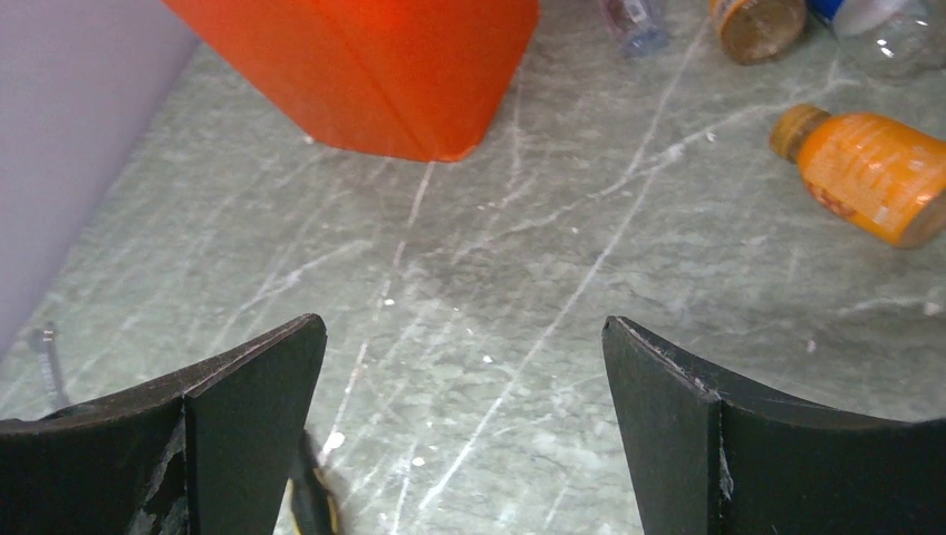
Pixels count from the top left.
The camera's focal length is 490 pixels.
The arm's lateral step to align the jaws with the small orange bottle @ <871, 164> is 25.0 centimeters right.
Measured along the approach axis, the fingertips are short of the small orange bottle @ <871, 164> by 16.2 centimeters.
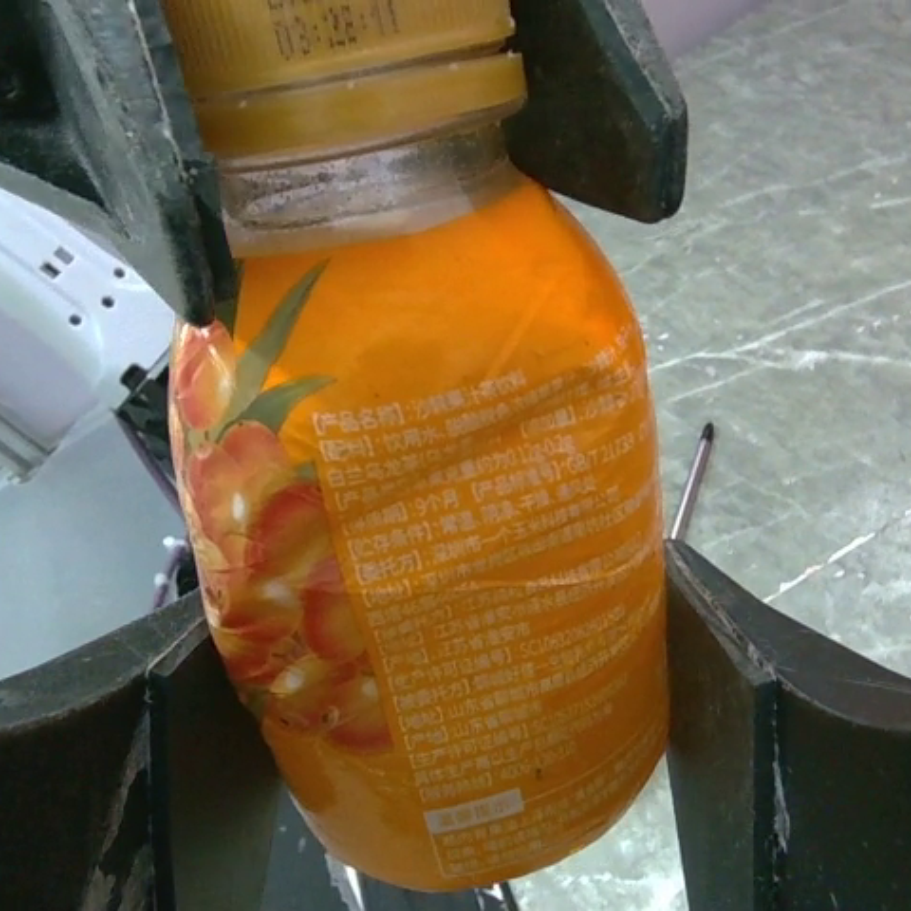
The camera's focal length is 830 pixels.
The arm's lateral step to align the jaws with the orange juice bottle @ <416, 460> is 0.5 centimeters left.
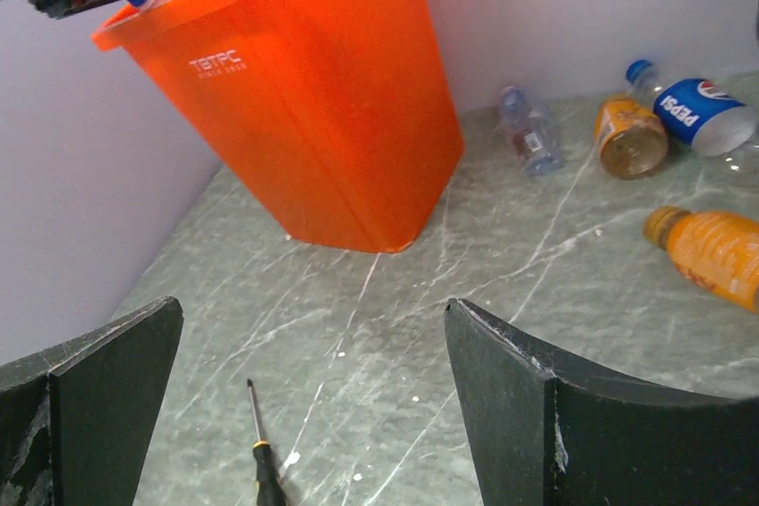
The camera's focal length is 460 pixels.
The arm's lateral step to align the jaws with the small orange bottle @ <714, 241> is 32.1 centimeters right.
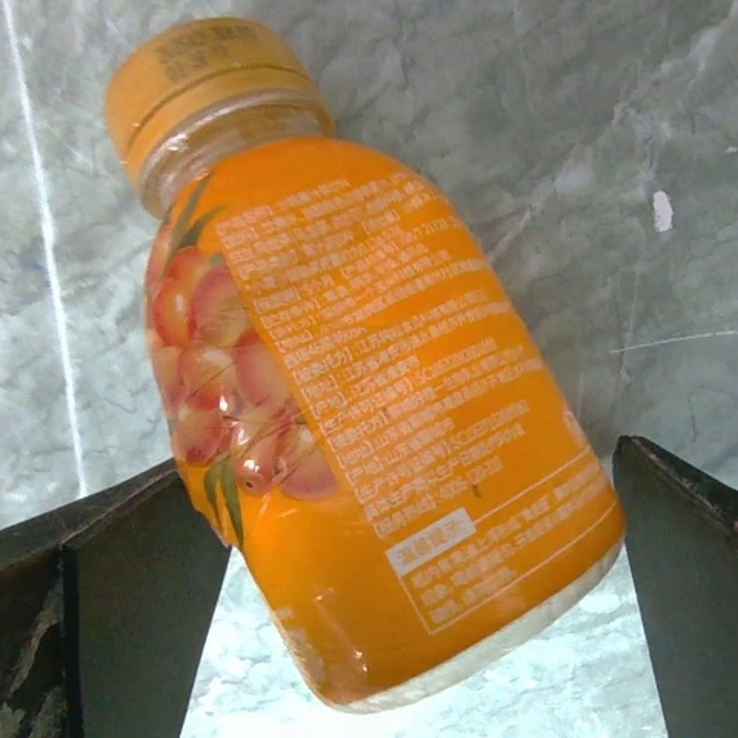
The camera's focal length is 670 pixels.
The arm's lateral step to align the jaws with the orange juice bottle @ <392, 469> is 0.3 centimeters left.
